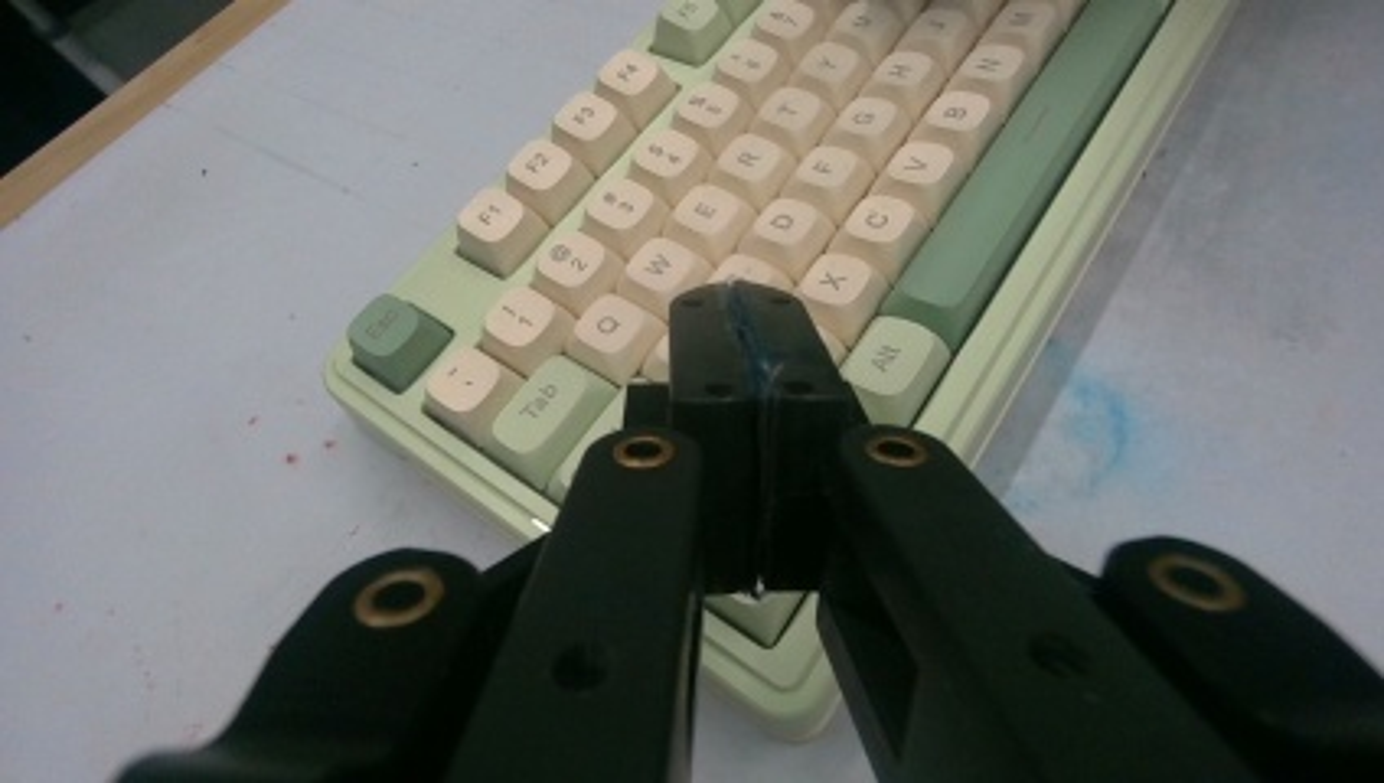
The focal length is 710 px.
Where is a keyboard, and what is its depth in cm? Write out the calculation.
Position in the image: (817, 161)
Opposite edges: (361, 311), (1138, 173)
Apparent size = √((1138 - 361)² + (311 - 173)²) = 789 px
True size ≈ 18.7 cm
Distance from the camera = focal length × true size / apparent size = 710 × 18.7 / 789 = 16.8 cm
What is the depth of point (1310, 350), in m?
0.151
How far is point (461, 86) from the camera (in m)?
0.280
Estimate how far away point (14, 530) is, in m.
0.211
